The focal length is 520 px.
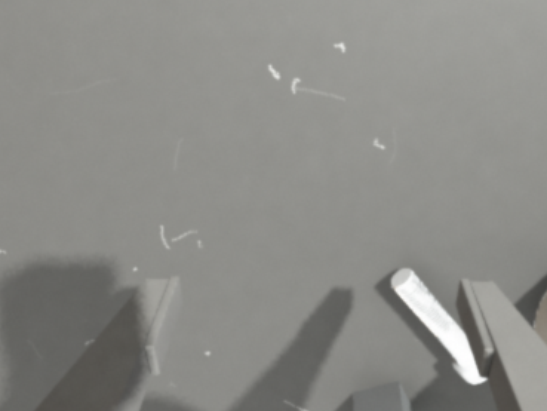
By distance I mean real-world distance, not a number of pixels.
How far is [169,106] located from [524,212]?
0.106m

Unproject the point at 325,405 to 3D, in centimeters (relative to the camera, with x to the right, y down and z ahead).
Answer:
(2.0, 7.7, 20.2)

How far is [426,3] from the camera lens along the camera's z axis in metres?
0.120

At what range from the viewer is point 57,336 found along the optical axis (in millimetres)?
194

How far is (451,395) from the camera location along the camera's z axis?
19.3 centimetres

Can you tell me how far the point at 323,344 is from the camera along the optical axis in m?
0.185

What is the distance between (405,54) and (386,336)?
99mm

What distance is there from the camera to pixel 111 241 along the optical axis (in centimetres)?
16.9

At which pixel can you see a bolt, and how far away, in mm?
(436, 322), 161 mm

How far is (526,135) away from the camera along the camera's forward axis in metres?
0.135

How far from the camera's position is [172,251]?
0.553 ft

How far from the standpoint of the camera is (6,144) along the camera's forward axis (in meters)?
0.154

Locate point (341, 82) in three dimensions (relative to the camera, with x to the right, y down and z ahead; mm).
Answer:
(18, -32, 133)
